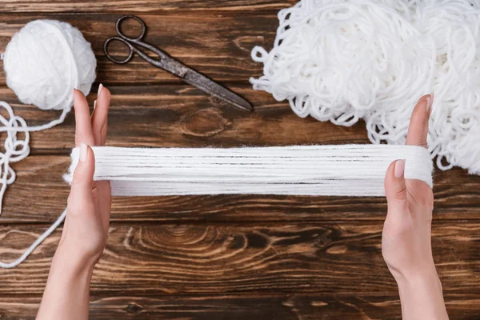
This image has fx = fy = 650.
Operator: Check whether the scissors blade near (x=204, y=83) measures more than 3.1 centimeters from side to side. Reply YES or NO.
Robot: NO
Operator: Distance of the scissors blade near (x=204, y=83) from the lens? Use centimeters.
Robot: roughly 74.3 centimeters
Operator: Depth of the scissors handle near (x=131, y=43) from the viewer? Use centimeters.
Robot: roughly 75.9 centimeters
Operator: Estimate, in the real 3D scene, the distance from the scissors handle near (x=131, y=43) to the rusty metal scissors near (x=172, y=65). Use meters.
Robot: roughly 0.058 meters
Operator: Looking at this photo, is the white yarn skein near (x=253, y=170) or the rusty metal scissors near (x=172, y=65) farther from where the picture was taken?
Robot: the rusty metal scissors
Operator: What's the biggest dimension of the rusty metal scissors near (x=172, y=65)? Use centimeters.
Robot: roughly 18.2 centimeters
